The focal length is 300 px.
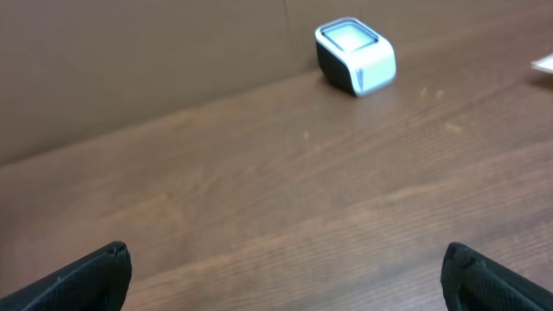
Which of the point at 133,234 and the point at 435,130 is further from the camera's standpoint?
the point at 435,130

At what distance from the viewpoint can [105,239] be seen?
0.34 metres

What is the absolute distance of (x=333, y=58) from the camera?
0.48 meters

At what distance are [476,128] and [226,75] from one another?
43.6cm

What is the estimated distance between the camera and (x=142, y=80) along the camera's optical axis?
0.57 m

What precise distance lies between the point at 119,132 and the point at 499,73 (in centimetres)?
66.4

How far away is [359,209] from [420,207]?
57 millimetres

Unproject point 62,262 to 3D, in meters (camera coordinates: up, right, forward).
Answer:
(-0.118, -0.235, 0.329)

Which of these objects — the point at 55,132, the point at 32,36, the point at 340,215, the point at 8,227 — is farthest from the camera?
the point at 55,132

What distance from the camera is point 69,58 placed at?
52.7cm

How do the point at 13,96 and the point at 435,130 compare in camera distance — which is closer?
the point at 435,130

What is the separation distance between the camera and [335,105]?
473mm

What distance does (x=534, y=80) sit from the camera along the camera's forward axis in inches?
15.83

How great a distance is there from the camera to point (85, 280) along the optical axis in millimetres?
75

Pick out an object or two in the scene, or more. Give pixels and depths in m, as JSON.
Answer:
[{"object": "scanner", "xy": [355, 56], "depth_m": 0.454}]

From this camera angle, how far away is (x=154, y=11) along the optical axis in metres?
0.51

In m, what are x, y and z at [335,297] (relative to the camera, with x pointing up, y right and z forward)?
(-0.111, 0.046, 0.229)

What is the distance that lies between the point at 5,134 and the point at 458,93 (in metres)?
0.80
